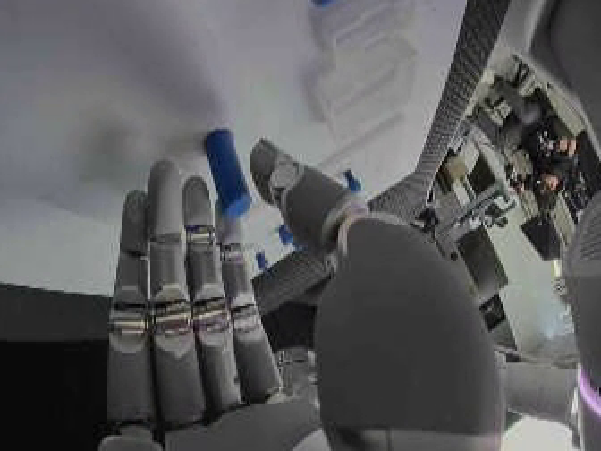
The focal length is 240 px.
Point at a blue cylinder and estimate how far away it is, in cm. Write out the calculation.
Position in the image: (229, 179)
Edge pixels: (215, 130), (239, 215)
Size in pixels = sqrt((239 - 215)^2 + (215 - 130)^2) = 88 px
Physical size: about 4.2 cm
Distance = focal length * physical size / size in pixels = 240 * 4.2 / 88 = 11.5 cm
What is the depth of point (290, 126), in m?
0.16
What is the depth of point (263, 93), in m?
0.13
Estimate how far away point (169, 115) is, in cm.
10.6
